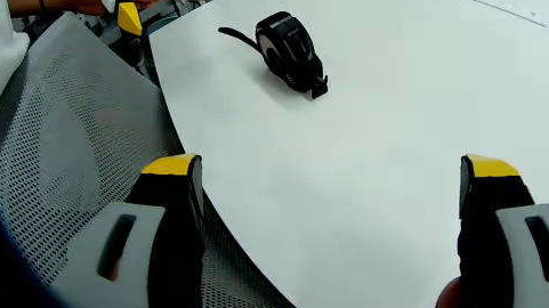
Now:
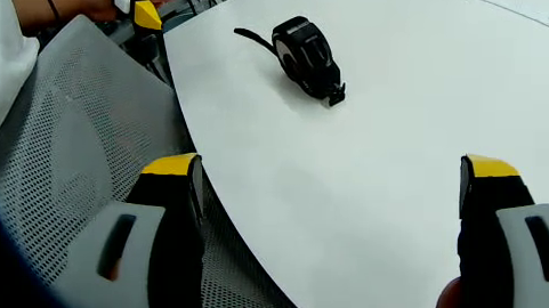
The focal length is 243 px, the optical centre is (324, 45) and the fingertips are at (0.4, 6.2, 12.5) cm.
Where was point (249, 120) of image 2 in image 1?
[236, 116]
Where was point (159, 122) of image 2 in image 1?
[147, 121]
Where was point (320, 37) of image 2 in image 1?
[302, 30]
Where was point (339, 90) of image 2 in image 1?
[322, 83]
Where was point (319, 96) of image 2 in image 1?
[301, 89]
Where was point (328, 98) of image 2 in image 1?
[310, 91]
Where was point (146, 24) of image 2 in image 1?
[128, 28]
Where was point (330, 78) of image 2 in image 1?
[313, 71]
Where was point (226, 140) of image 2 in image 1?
[216, 138]
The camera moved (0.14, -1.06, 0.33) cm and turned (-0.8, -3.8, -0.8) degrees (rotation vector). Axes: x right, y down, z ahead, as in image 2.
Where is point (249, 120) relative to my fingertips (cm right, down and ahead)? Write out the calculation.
Same point in image 1: (236, 116)
Lens distortion: small
Corrected for the turn = (236, 116) rotated by (0.8, 3.8, 0.8) degrees = (253, 110)
Shift in y = 110 − 120 = -10 px
Pixels from centre = 110 − 45 = 65 px
Depth = (focal length × move down − pixels from centre × move ahead) / shift = (243 × (-1.06) − 65 × 0.33) / (-10) = (-257.58 − 21.45) / (-10) = -279.03 / (-10) = 27.9 cm
Right of the camera ≈ -9.2 cm
Down from the camera ≈ 9.2 cm
Offset = (right, down, depth) − fingertips = (-9.2, 9.2, 27.9) − (0.4, 6.2, 12.5) = (-9.6, 3.0, 15.4) cm
Between the fingers? no
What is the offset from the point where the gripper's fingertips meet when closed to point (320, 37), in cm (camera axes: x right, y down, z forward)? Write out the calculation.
Same point in image 1: (302, 30)
Lens distortion: too large to triangulate
Depth ≈ 27.6 cm
Right of the camera = (x − centre x) × depth / focal length = (320 − 324) × 27.6 / 243 = -0.5 cm
Down from the camera = (y − centre y) × depth / focal length = (37 − 45) × 27.6 / 243 = -0.9 cm
Offset = (right, down, depth) − fingertips = (-0.5, -0.9, 27.6) − (0.4, 6.2, 12.5) = (-0.9, -7.1, 15.1) cm
Between the fingers? no
